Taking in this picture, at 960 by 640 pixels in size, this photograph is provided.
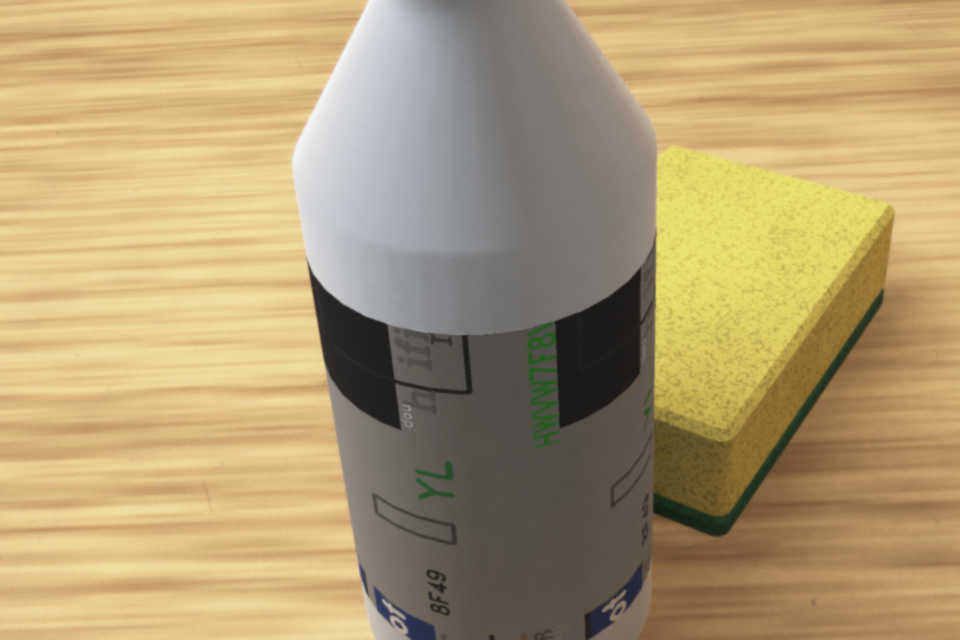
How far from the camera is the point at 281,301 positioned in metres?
0.43

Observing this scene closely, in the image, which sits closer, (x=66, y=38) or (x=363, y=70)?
(x=363, y=70)

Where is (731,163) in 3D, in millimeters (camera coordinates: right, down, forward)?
(71, -44, 414)

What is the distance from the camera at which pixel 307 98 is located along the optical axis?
527 mm

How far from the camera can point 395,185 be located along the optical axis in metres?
0.24

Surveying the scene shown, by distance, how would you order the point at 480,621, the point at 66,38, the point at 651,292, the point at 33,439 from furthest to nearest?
the point at 66,38 → the point at 33,439 → the point at 480,621 → the point at 651,292

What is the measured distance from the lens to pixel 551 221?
0.796 ft

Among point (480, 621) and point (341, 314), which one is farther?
point (480, 621)

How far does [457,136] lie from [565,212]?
0.072 ft

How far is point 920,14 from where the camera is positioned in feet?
1.79

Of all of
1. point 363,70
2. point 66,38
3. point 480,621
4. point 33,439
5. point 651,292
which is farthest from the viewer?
point 66,38

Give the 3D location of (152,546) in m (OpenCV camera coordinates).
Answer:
(-0.080, 0.055, 0.359)

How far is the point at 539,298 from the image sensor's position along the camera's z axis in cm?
24.9

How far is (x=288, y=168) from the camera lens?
1.610 feet

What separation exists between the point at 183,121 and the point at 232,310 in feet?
0.38

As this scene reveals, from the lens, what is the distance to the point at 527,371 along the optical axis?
258 mm

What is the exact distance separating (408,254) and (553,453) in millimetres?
52

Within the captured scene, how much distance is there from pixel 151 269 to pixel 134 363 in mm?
45

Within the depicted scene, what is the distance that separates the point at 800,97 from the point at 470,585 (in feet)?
0.90

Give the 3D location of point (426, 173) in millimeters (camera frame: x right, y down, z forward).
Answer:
(-9, -24, 241)

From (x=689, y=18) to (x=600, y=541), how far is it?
311 millimetres

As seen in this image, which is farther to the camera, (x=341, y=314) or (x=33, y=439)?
(x=33, y=439)

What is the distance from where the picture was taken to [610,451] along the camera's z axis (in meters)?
0.28
